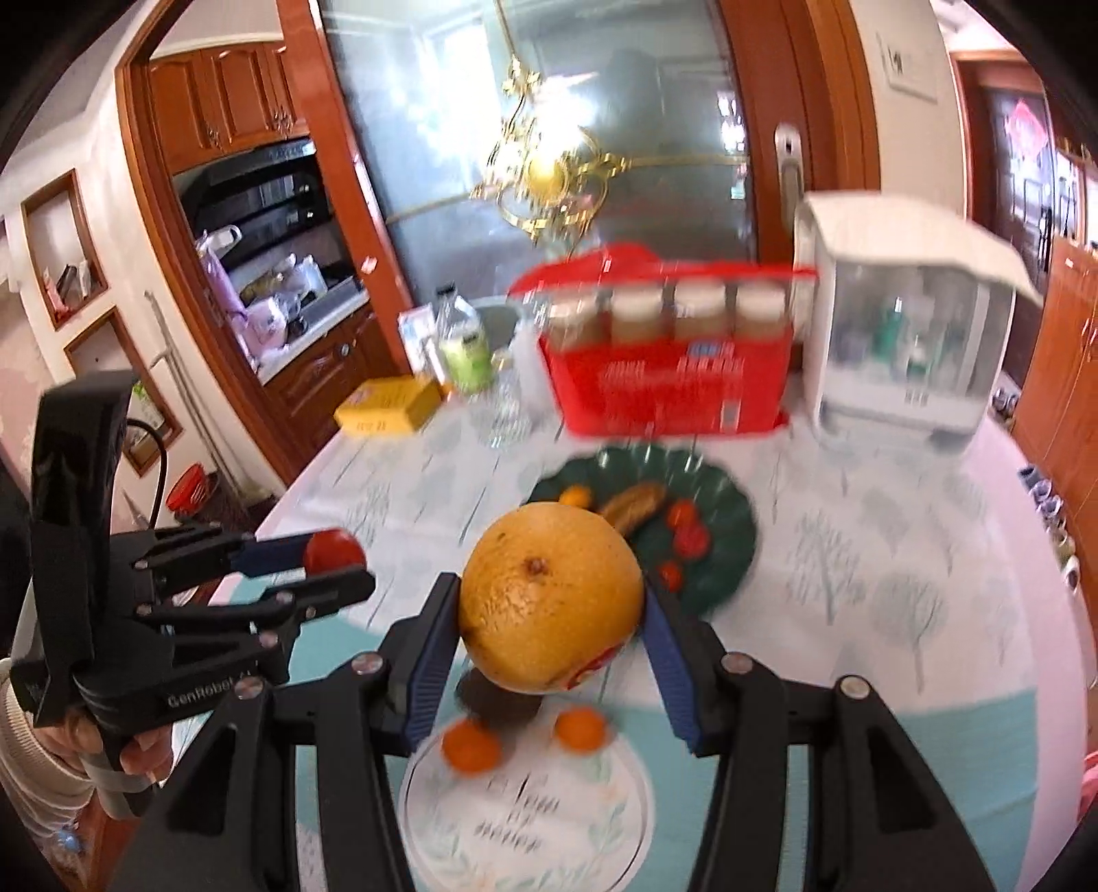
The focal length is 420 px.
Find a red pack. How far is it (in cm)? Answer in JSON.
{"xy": [666, 383], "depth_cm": 44.9}
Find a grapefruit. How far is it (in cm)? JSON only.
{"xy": [553, 604], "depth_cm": 9.5}
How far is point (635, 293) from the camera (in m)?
0.402
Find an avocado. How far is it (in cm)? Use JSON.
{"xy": [495, 700], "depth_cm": 27.2}
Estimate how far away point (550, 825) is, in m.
0.229
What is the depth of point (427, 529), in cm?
48.7
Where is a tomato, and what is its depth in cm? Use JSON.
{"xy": [333, 549], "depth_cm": 17.5}
